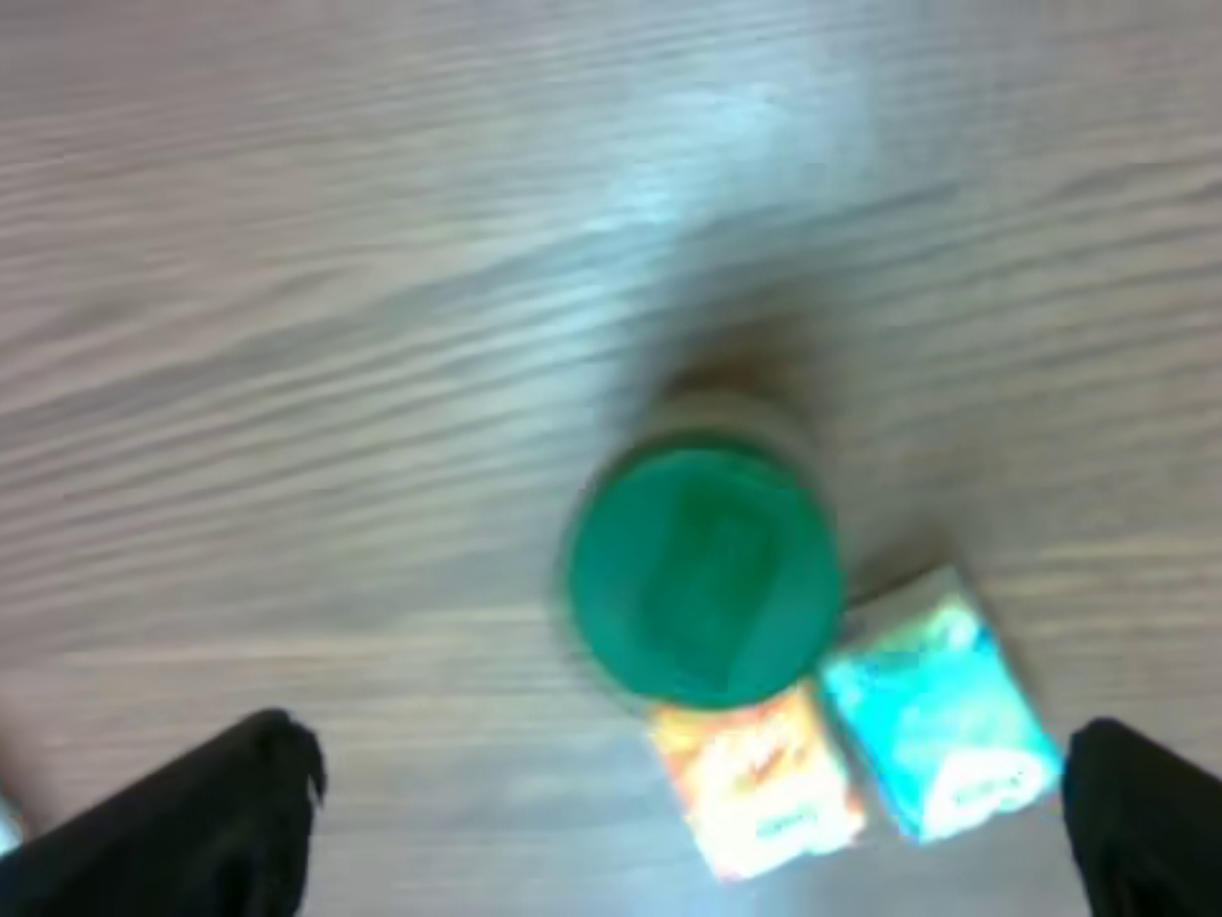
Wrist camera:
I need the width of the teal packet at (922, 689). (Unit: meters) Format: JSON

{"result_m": 0.051}

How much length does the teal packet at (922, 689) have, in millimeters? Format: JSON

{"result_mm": 74}

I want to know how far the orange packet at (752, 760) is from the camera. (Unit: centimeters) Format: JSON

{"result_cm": 25.4}

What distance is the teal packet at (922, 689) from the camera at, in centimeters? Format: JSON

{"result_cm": 24.5}

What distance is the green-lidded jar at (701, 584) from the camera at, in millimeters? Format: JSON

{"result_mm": 183}

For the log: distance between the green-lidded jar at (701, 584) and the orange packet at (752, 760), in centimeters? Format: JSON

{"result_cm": 9.8}

